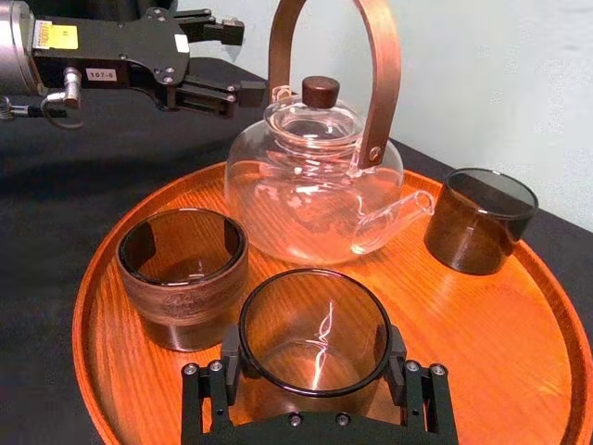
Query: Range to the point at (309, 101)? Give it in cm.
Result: ~25.1 cm
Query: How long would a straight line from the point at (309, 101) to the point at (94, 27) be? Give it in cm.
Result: ~15.6 cm
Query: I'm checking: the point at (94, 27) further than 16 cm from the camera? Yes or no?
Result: yes
